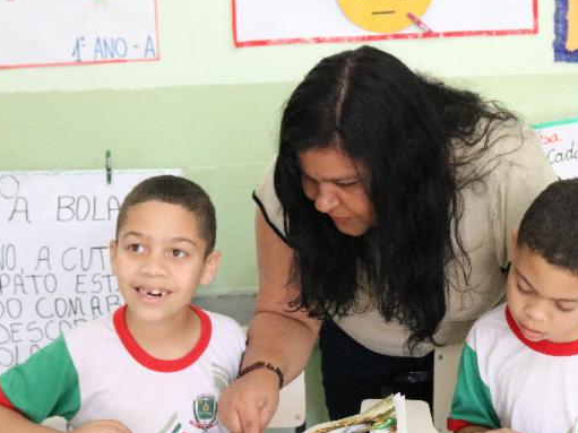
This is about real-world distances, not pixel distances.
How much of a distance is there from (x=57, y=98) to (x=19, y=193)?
0.26 m

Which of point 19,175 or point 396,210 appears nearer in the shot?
point 396,210

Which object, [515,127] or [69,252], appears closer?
[515,127]

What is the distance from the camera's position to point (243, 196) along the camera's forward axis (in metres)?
2.28

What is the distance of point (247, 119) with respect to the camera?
7.31 feet

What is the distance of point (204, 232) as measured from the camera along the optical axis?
172 centimetres

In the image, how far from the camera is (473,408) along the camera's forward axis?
1.65 m

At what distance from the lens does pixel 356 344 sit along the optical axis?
78.2 inches

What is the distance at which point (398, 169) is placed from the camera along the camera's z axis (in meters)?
1.49

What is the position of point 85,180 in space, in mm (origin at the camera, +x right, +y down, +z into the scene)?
(-518, -91, 2233)

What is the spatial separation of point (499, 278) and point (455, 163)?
30cm

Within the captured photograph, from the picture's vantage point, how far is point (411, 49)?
218 centimetres

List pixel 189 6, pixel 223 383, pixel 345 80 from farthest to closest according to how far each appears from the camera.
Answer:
pixel 189 6 → pixel 223 383 → pixel 345 80

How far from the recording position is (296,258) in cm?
180

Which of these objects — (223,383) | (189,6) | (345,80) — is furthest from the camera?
(189,6)

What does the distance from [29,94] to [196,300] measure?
672 millimetres

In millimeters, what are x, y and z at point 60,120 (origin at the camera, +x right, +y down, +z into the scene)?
(-578, -243, 2232)

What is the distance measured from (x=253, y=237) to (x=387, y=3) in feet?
2.30

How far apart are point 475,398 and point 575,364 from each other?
0.20m

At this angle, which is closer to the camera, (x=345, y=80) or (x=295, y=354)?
(x=345, y=80)

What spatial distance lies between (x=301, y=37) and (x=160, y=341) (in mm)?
879

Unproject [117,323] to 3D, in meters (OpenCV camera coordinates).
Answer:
(-0.34, 0.21, 1.71)

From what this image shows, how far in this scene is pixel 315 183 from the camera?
1.54 meters
